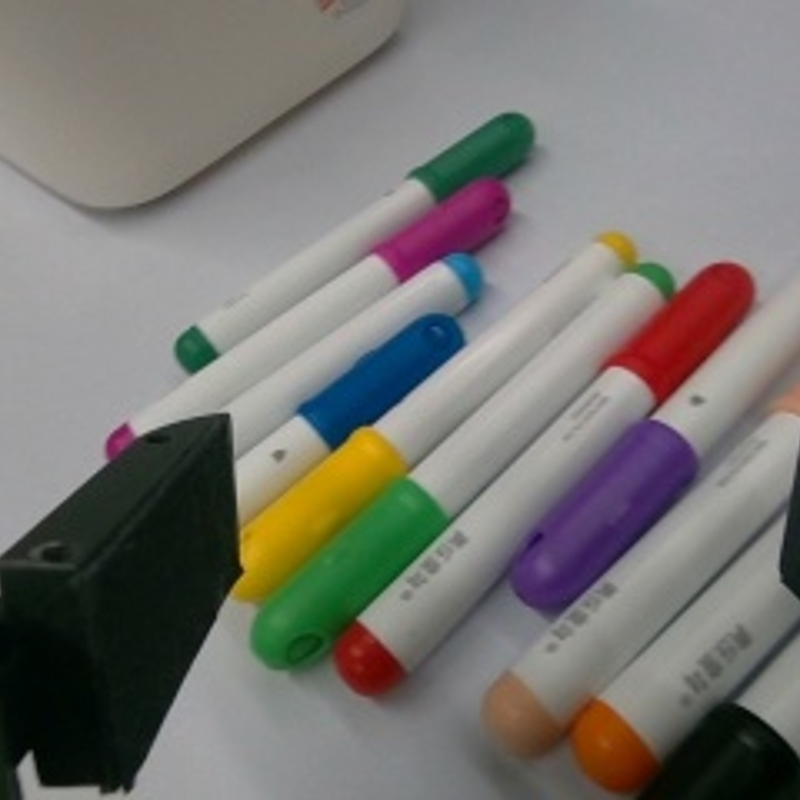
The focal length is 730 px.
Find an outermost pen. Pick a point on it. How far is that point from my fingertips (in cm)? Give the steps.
Where the fingertips would meet: pixel (496, 442), depth ≈ 11.2 cm
Outermost pen: pixel (485, 155), depth ≈ 23.3 cm
Ahead = object depth - fingertip depth = 23.3 - 11.2 = 12.1 cm
Right of the fingertips ≈ 0.6 cm
Down from the fingertips ≈ -8.5 cm
Total distance = √(ahead² + right² + down²) = √(12.1² + 0.6² + (-8.5)²) = 14.8 cm
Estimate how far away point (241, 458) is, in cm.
17.6
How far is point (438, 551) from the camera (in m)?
0.152
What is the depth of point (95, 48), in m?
0.215
